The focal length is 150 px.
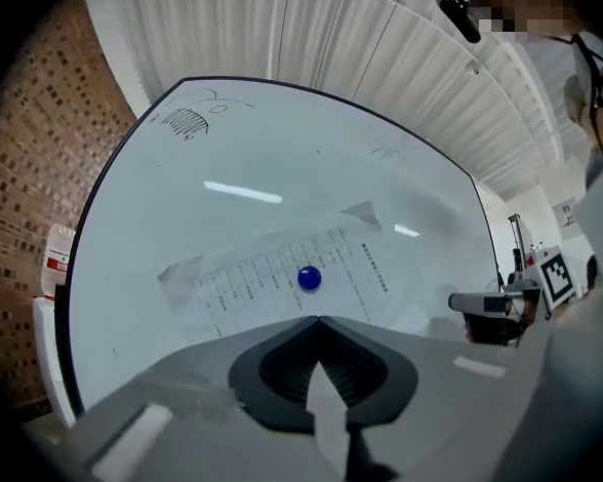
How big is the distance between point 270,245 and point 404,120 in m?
1.922

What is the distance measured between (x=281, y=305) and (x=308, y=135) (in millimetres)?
289

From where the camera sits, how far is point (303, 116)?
270 millimetres

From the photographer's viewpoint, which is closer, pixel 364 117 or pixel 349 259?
pixel 349 259

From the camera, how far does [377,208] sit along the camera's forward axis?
0.818ft

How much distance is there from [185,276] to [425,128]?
2.209 m

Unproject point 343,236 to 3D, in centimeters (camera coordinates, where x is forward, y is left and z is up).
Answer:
(22.1, -6.1, 0.7)

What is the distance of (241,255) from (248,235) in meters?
0.027

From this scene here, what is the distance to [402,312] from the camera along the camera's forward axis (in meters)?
0.212

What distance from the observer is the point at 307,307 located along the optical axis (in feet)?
0.614

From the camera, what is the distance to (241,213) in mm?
197

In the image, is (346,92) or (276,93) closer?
(276,93)

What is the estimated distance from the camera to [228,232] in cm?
18.8

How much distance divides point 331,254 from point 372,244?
2.92 inches

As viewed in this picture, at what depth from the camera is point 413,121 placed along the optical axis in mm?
1130

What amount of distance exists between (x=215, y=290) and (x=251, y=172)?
169 mm

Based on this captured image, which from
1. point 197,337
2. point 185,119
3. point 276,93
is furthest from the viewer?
point 276,93

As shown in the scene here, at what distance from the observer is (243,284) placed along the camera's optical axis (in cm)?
17.9

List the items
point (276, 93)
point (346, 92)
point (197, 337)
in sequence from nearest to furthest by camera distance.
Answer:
1. point (197, 337)
2. point (276, 93)
3. point (346, 92)

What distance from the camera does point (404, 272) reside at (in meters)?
0.231

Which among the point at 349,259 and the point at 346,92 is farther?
the point at 346,92

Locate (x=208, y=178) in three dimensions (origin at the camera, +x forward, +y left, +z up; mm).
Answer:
(198, 135, 89)

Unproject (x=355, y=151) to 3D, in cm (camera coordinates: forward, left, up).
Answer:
(27.4, -10.8, 18.2)
